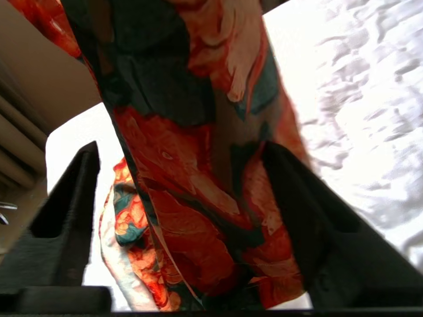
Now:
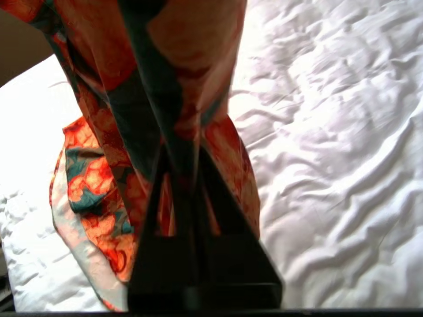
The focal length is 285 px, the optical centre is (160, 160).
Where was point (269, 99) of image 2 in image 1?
[317, 145]
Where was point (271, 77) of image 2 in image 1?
[319, 123]
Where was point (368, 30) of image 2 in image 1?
[421, 80]
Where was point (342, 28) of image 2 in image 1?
[391, 78]
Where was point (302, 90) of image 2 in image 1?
[351, 137]
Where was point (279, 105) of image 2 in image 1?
[328, 150]
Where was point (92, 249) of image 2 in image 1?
[137, 282]
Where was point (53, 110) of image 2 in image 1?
[109, 147]
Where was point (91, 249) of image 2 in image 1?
[135, 281]
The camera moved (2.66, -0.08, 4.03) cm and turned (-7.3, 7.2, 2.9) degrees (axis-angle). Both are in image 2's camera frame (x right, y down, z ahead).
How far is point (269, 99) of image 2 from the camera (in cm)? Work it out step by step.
Match in image 1: (317, 145)
Lens distortion: small
Corrected for the turn = (317, 145) rotated by (7.3, -7.2, -2.9) degrees = (273, 103)
Shift in x = 273 - 269 = 4 px, too small to triangulate
Depth ~ 57.8 cm
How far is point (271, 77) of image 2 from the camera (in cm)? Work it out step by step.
Match in image 1: (319, 123)
Lens distortion: small
Corrected for the turn = (319, 123) rotated by (7.3, -7.2, -2.9) degrees = (275, 82)
Shift in y = 82 - 77 = 5 px, too small to triangulate
Depth ~ 59.9 cm
